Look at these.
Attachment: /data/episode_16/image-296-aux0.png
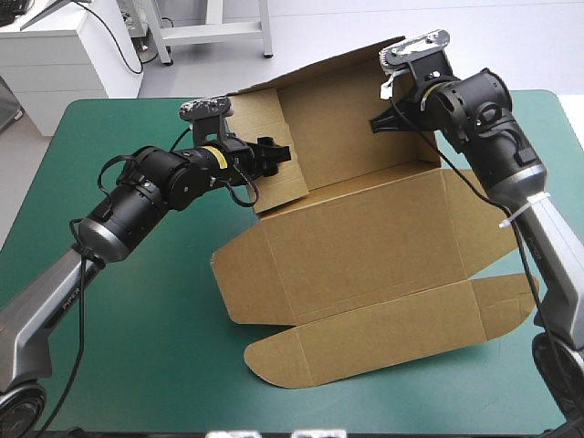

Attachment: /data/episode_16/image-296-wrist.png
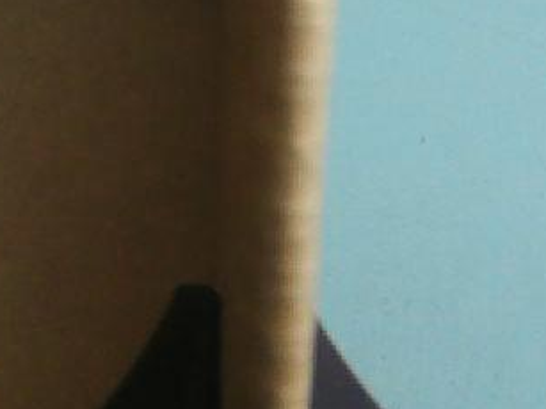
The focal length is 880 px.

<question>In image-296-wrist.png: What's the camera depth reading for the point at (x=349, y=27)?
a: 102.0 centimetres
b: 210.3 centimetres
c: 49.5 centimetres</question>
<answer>c</answer>
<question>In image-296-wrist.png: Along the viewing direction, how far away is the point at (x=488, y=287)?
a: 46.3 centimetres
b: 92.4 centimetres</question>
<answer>a</answer>
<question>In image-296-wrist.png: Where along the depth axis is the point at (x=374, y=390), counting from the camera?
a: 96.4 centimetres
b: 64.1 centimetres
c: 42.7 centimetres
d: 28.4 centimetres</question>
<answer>c</answer>
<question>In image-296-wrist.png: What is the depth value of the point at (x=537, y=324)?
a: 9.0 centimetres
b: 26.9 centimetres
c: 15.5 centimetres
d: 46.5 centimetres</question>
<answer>d</answer>
